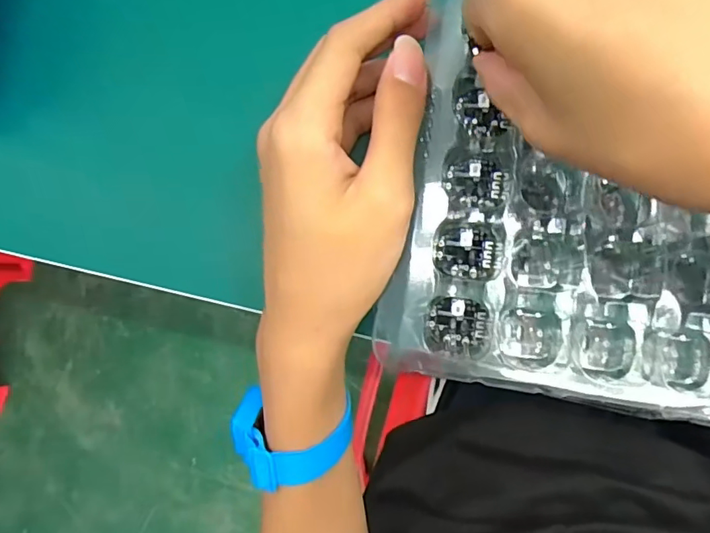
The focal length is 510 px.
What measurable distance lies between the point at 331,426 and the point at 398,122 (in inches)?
5.52

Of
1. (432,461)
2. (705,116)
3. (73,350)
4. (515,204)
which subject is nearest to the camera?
(705,116)

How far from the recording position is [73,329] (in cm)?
94.2

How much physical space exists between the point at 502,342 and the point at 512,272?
0.032 metres

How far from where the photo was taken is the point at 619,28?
12.3cm

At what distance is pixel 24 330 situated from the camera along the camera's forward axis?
967 millimetres

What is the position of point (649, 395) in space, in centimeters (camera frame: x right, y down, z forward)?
(12.9, 5.7, 22.3)

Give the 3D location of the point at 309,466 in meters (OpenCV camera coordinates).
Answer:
(-0.022, 0.094, 0.238)

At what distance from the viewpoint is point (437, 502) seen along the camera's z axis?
0.344 m

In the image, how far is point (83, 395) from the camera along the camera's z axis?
3.097ft

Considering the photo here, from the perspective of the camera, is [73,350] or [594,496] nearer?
[594,496]

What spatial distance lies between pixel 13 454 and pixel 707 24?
1136mm

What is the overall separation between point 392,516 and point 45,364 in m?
0.897

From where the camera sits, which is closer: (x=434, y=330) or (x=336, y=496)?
(x=434, y=330)

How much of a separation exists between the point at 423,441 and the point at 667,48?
322 mm

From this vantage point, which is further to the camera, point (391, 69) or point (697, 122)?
point (391, 69)

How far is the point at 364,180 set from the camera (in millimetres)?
197

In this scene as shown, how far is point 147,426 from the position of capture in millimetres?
965

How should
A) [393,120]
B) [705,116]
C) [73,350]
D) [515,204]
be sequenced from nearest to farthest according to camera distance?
[705,116]
[393,120]
[515,204]
[73,350]

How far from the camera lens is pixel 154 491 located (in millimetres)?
909

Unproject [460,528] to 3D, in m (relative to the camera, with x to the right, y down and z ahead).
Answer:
(0.067, 0.166, 0.324)

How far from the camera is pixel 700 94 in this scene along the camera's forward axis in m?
0.120

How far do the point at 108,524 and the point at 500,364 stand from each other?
0.959 metres
